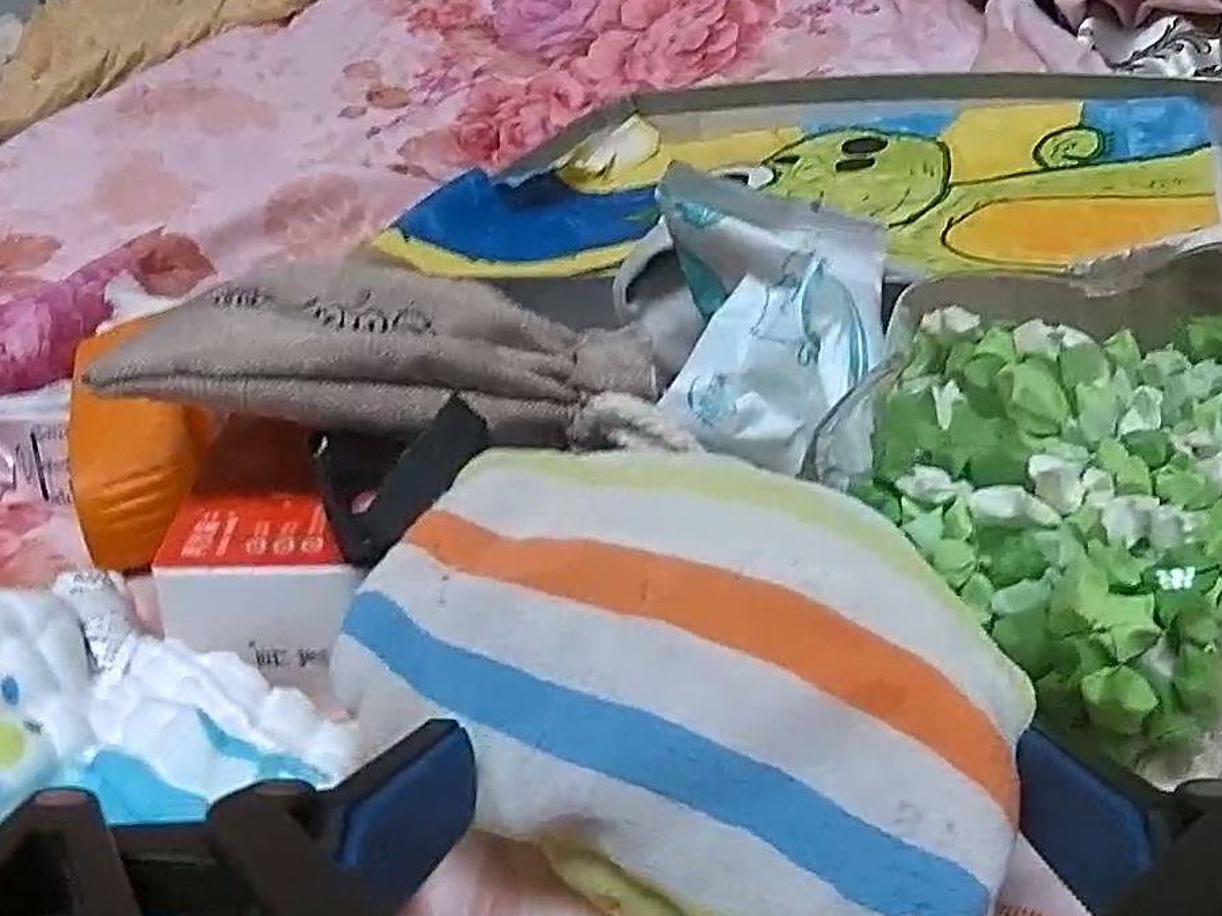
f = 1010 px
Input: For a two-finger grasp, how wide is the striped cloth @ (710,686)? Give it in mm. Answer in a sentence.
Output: The striped cloth @ (710,686) has a width of 79mm.
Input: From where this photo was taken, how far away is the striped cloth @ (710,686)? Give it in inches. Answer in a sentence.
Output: Seen from the camera, the striped cloth @ (710,686) lies at a depth of 5.8in.
